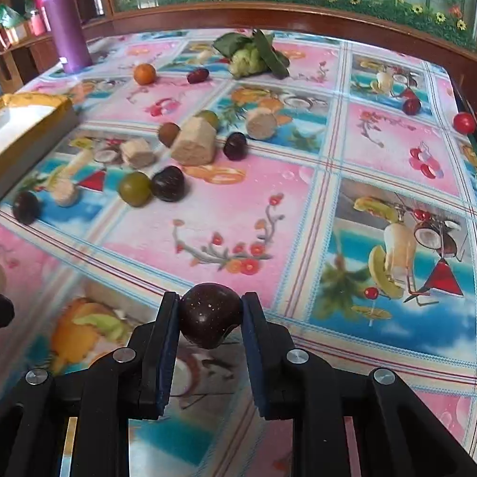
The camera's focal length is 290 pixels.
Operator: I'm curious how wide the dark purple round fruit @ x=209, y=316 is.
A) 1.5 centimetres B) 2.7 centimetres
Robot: B
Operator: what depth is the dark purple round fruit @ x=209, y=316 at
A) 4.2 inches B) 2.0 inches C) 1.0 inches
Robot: A
